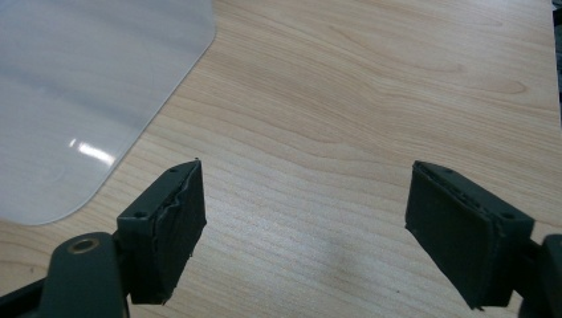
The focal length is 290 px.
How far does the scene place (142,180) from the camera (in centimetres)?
15.0

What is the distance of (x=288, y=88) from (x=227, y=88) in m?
0.039

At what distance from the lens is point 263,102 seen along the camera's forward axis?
177 millimetres

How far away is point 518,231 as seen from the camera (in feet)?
0.204

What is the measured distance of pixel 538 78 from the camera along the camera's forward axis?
0.648ft

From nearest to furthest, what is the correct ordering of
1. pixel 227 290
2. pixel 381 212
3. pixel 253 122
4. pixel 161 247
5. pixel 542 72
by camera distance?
pixel 161 247 → pixel 227 290 → pixel 381 212 → pixel 253 122 → pixel 542 72

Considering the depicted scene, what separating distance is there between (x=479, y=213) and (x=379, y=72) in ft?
0.481

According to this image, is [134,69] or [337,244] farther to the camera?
[134,69]

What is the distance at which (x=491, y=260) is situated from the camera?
6.5cm

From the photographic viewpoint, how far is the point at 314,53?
0.199 meters

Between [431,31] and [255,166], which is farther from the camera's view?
[431,31]

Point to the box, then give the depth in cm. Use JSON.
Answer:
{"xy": [92, 100], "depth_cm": 17.2}

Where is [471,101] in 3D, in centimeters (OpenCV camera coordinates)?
(12.4, -3.8, 18.5)

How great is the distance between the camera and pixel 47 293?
49 millimetres

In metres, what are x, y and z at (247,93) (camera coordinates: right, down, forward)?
(-0.020, -0.042, 0.180)

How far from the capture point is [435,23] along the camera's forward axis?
0.220 meters

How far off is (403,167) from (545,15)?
0.656 feet

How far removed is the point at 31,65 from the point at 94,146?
81 millimetres
